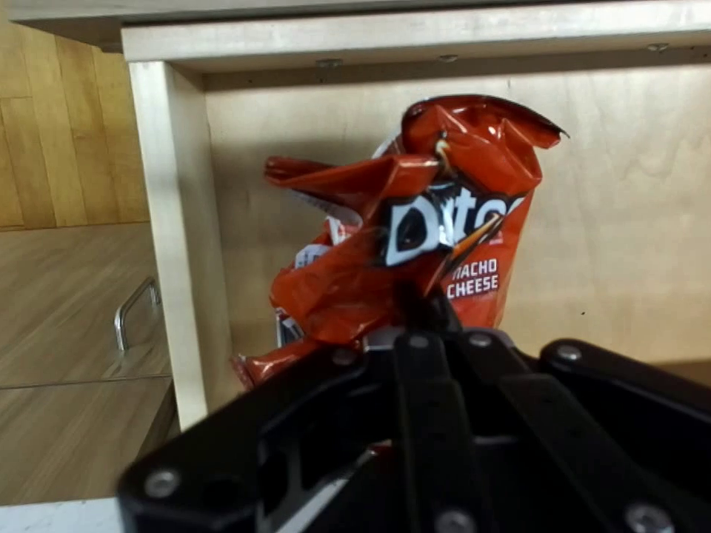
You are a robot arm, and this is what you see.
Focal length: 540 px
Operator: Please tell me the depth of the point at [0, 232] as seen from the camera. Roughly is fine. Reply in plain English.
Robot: The depth is 84 cm.
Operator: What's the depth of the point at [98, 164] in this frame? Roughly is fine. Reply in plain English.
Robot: 91 cm, roughly.
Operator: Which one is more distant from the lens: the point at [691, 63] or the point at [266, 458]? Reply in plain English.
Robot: The point at [691, 63], it's more distant.
